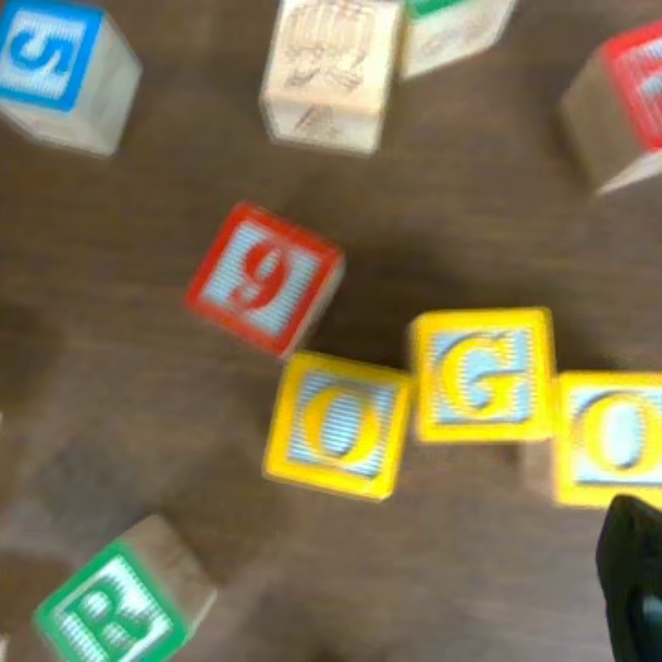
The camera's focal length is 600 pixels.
### Quick one: tapping the red-faced cube at (273,267) to move it farther from the green-faced cube at (125,609). right or left side, as seen in the image?
Left.

### If this photo were flipped upside down, would the blue-faced cube at (61,76) appear below the yellow cube at (342,401)?
Yes.

